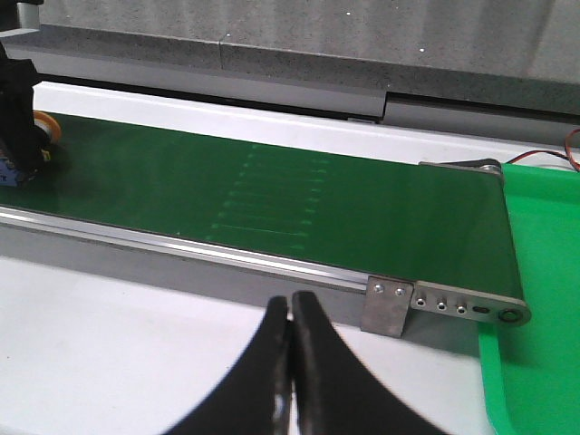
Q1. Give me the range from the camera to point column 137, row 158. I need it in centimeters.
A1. About 43.5cm from the camera.

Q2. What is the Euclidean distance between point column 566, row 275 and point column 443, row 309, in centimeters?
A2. Roughly 17.3cm in a straight line.

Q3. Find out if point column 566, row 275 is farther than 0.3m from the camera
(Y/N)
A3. Y

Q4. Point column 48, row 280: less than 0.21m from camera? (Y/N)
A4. N

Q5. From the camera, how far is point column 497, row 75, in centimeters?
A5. 52.7cm or so.

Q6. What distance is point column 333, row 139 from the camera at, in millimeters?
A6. Estimated at 592mm.

